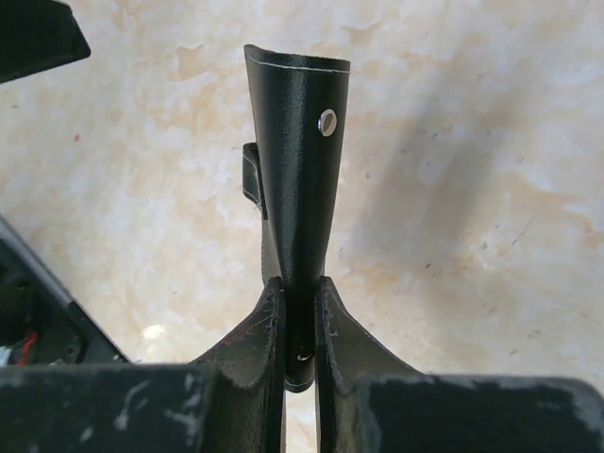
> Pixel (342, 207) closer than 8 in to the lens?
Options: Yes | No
No
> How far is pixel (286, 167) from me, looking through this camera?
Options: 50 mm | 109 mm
109 mm
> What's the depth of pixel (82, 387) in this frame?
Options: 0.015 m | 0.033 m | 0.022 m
0.033 m
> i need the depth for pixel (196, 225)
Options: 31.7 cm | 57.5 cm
31.7 cm
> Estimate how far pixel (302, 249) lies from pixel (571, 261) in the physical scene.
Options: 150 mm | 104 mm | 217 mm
150 mm
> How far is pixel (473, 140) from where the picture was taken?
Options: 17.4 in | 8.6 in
8.6 in
